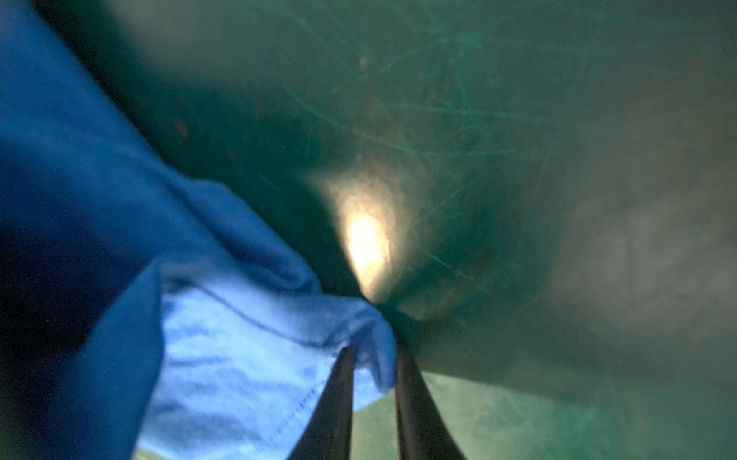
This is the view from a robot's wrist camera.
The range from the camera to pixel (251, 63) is 0.072 metres.
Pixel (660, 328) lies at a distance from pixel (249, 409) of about 0.133 metres.
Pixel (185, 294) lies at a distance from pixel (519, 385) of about 0.115 metres.
